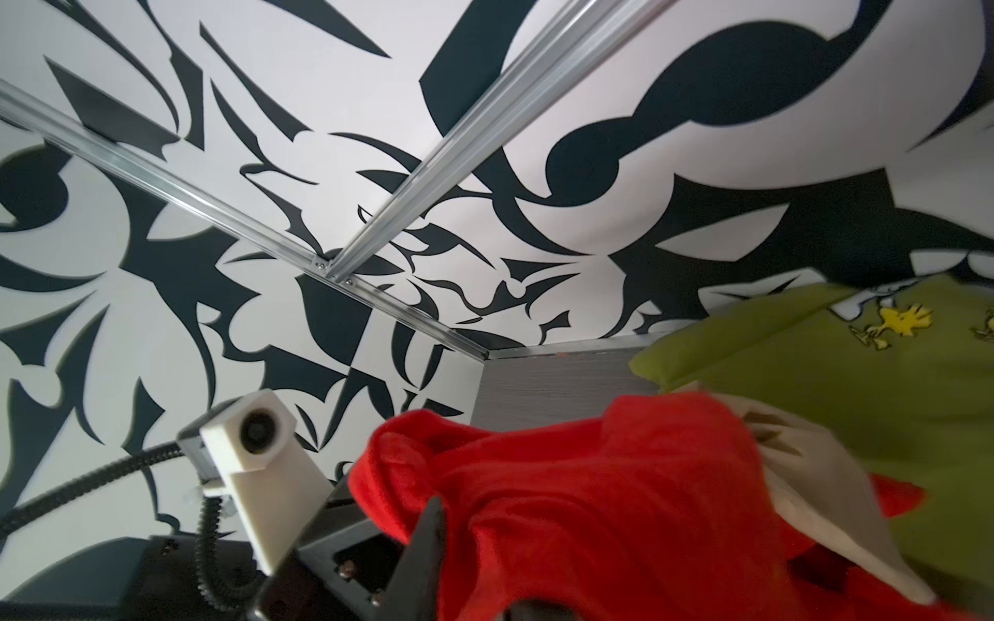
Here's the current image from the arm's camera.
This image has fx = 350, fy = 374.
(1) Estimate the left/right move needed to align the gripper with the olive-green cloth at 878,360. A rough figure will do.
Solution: Right: 37 cm.
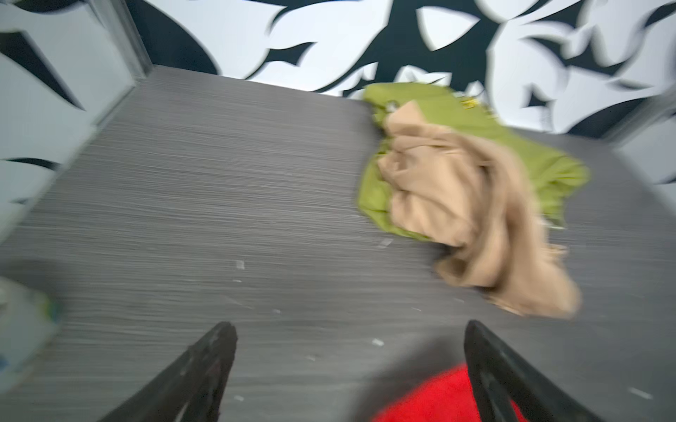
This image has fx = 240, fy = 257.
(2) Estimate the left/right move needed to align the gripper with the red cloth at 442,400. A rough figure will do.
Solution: Right: 8 cm.
